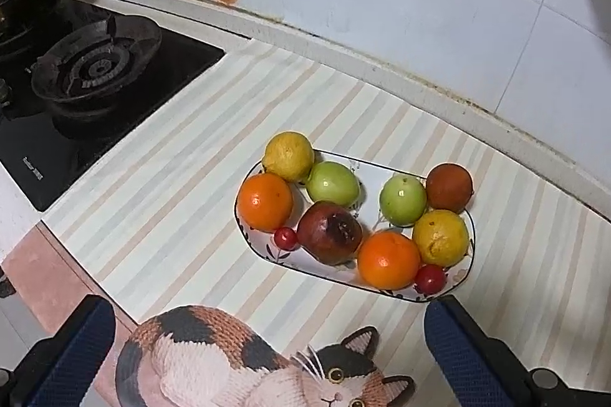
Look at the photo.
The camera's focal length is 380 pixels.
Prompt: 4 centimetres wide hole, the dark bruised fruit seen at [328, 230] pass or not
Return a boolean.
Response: false

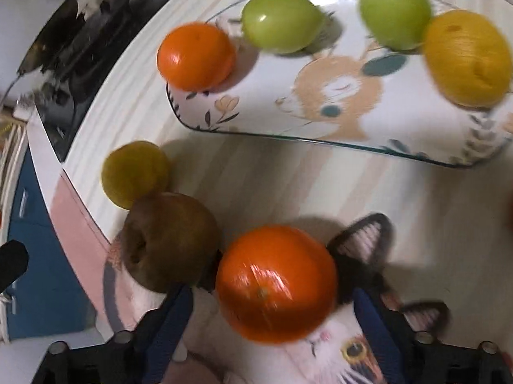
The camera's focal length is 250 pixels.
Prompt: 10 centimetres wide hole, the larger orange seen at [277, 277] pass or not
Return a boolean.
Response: true

